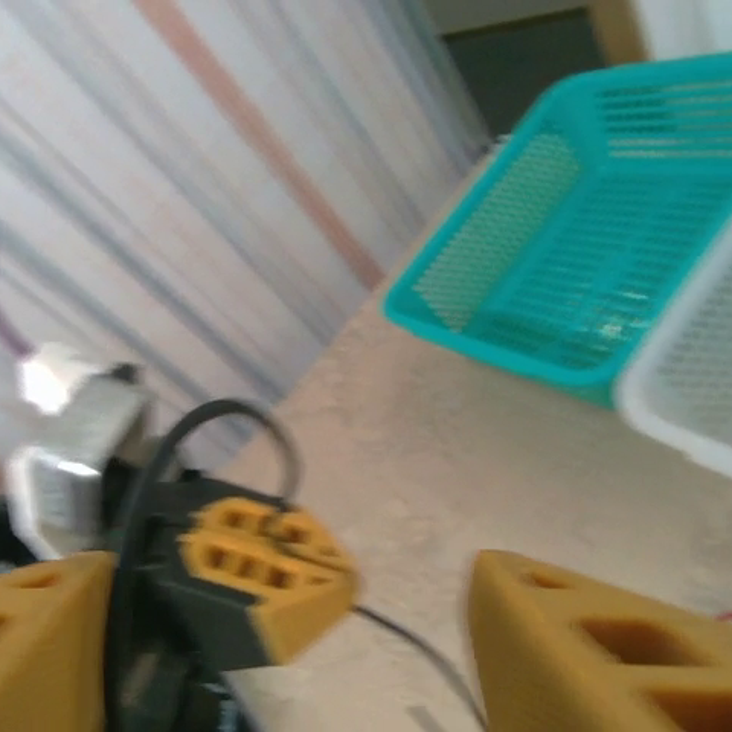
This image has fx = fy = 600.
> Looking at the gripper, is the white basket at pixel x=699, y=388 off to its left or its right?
Should be right.
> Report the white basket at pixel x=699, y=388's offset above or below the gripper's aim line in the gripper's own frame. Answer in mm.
Go 133 millimeters down.
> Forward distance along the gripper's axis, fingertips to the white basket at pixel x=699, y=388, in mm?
The white basket at pixel x=699, y=388 is 302 millimeters ahead.
